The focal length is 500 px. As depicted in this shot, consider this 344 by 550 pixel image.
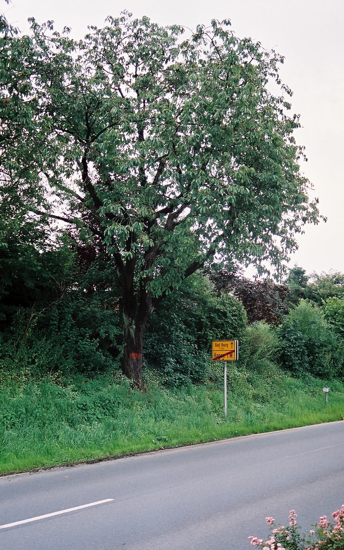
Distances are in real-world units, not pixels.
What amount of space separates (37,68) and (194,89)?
4488 mm

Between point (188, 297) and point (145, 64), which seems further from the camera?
point (188, 297)

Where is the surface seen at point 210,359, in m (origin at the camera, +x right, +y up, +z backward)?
(1.67, -3.65, -21.55)

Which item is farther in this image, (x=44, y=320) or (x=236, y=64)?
(x=44, y=320)

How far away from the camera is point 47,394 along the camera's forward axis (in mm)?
12977

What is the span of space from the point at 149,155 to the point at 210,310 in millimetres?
10387

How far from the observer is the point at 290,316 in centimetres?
2830

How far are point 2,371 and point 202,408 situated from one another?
632cm

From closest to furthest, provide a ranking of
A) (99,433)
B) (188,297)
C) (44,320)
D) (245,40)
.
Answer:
(99,433), (245,40), (44,320), (188,297)

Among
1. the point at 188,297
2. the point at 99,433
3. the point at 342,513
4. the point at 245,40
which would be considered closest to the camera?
the point at 342,513

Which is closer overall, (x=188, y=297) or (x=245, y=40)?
(x=245, y=40)

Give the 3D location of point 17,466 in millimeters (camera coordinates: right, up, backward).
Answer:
(-2959, -3648, -9555)

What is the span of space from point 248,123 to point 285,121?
2722 millimetres

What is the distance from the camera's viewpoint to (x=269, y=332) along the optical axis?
25891mm

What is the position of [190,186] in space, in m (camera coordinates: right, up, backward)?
(0.51, 2.47, -14.02)

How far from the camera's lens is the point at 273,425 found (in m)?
15.7

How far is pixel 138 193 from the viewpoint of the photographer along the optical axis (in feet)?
48.4

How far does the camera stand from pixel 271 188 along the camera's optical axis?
1436 centimetres

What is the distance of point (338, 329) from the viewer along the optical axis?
30344mm

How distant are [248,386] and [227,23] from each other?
44.0 ft

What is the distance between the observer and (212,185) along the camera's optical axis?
1393 centimetres

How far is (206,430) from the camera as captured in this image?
13.9 m

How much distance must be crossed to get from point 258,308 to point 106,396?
1542 cm
